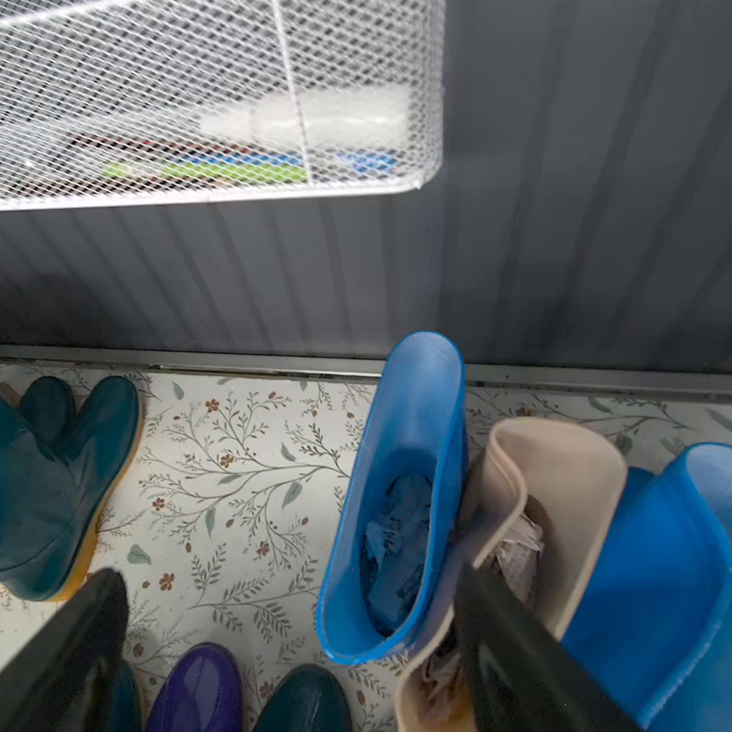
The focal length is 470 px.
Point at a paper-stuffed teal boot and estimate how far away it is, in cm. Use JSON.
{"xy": [306, 713], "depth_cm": 37.6}
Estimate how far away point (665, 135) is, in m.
0.333
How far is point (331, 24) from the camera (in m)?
0.204
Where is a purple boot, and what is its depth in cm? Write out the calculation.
Location: (194, 725)
Edges: (156, 699), (241, 699)
Apparent size = 241 - 156 = 85 px
True size: about 7.4 cm
Distance = focal length * true size / apparent size = 470 * 7.4 / 85 = 40.9 cm
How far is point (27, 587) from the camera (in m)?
0.455
